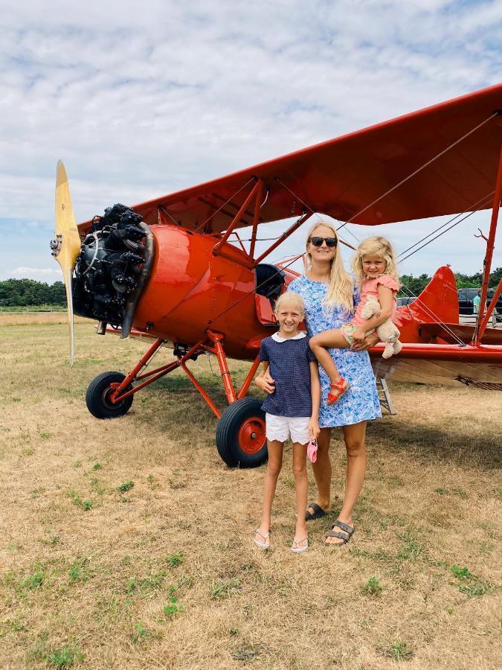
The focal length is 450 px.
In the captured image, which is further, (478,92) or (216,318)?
(216,318)

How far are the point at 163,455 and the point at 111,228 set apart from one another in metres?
2.25

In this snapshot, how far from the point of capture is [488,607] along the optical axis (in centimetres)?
212

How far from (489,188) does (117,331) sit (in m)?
4.75

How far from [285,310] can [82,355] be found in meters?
10.6

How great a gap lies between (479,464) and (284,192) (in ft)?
12.2

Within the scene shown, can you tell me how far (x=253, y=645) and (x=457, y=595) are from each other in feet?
3.49

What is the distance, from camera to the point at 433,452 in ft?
15.1

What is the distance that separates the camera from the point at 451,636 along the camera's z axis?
1941 mm

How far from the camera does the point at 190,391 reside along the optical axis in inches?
312

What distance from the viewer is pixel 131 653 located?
1.85 meters

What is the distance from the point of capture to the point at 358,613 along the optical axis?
6.89 feet

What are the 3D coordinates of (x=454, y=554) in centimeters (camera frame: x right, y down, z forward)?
(118, 127, 262)

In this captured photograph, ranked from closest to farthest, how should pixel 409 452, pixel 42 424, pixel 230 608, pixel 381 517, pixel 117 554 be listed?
pixel 230 608 < pixel 117 554 < pixel 381 517 < pixel 409 452 < pixel 42 424

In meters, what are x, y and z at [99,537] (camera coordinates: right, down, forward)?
(-0.95, 1.27, 2.83)

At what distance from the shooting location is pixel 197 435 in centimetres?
515

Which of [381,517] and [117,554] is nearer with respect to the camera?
[117,554]

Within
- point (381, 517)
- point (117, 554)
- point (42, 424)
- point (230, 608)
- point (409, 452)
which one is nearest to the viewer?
point (230, 608)

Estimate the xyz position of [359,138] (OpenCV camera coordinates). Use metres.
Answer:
(0.98, -1.78, 4.09)

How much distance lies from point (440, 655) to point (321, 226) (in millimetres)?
2244

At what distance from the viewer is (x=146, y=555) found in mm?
2613

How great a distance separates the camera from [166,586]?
231 cm
